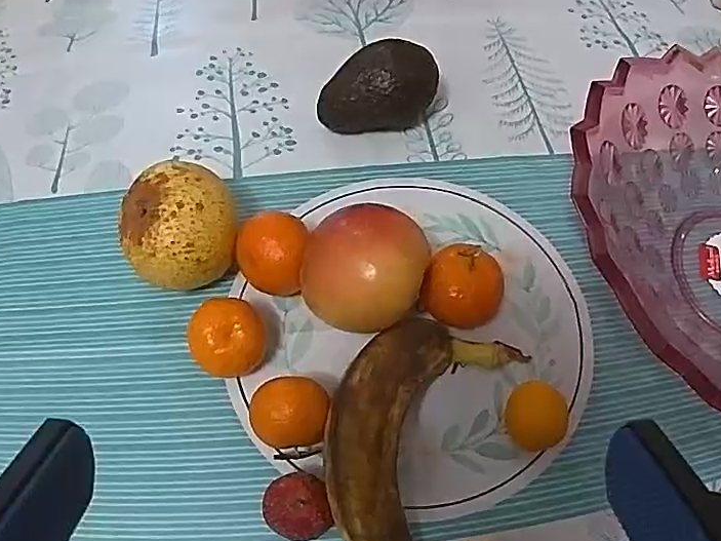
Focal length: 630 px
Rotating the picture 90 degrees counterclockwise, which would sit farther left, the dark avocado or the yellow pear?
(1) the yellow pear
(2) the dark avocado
2
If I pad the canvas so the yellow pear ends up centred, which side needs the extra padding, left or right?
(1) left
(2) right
1
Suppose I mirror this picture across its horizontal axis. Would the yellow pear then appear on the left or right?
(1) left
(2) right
1
